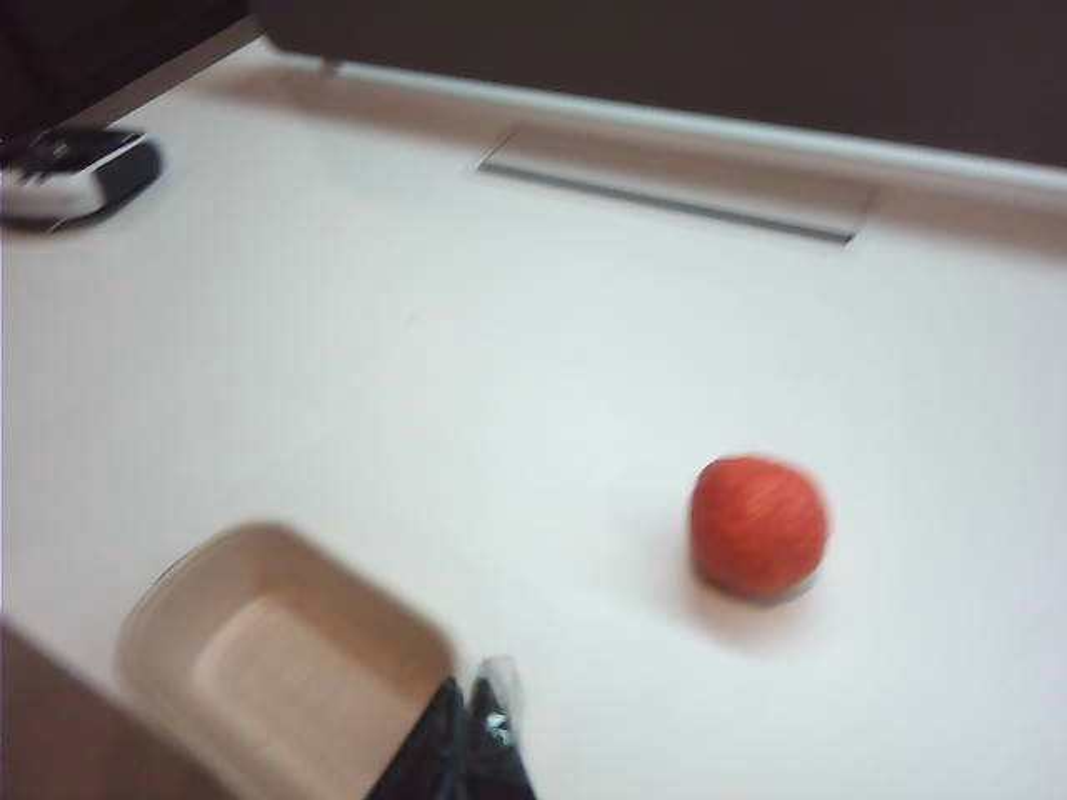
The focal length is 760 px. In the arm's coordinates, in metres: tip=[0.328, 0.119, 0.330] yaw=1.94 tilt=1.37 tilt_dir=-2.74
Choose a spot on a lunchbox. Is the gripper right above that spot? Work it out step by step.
Lunchbox: at (275, 659)
Going straight down, the gripper lands: below the image
Gap right in the image ≈ -0.179 m
Gap up in the image ≈ 0.165 m
Image right, in the arm's axes = (cos(yaw), sin(yaw)) = (cos(1.94), sin(1.94)) = (-0.361, 0.933)
Image up, in the arm's axes = (-sin(yaw), cos(yaw)) = (-0.933, -0.361)
Move = gap right × image right + gap up × image up = -0.179 × (-0.361, 0.933) + 0.165 × (-0.933, -0.361) = (-0.089, -0.227) m
Target = tip + move = (0.328, 0.119) + (-0.089, -0.227) = (0.239, -0.108) m
Distance to move = √((-0.089)² + (-0.227)²) = 0.244 m
Lined up (within 0.02 m)? 0.244 ≥ 0.02, so no
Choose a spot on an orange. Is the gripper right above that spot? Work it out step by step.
Orange: at (759, 525)
Going straight down, the gripper lands: below the image
Gap right in the image ≈ 0.088 m
Gap up in the image ≈ 0.194 m
Image right, in the arm's axes = (cos(yaw), sin(yaw)) = (cos(1.94), sin(1.94)) = (-0.361, 0.933)
Image up, in the arm's axes = (-sin(yaw), cos(yaw)) = (-0.933, -0.361)
Move = gap right × image right + gap up × image up = 0.088 × (-0.361, 0.933) + 0.194 × (-0.933, -0.361) = (-0.213, 0.012) m
Target = tip + move = (0.328, 0.119) + (-0.213, 0.012) = (0.115, 0.131) m
Distance to move = √((-0.213)² + 0.012²) = 0.213 m
Lined up (within 0.02 m)? 0.213 ≥ 0.02, so no
